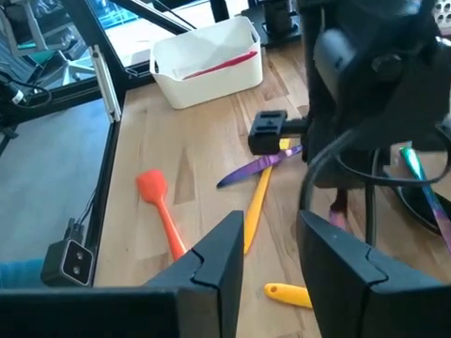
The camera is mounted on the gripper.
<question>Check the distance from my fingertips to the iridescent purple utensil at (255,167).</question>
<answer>30.9 cm</answer>
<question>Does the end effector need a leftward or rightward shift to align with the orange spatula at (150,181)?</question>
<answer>left</answer>
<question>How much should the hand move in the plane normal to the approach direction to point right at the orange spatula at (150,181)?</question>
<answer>left by 15.0 cm and down by 11.8 cm</answer>
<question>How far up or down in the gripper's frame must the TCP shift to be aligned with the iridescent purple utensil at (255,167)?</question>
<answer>down by 9.0 cm</answer>
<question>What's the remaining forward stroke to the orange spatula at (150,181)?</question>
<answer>31.2 cm</answer>
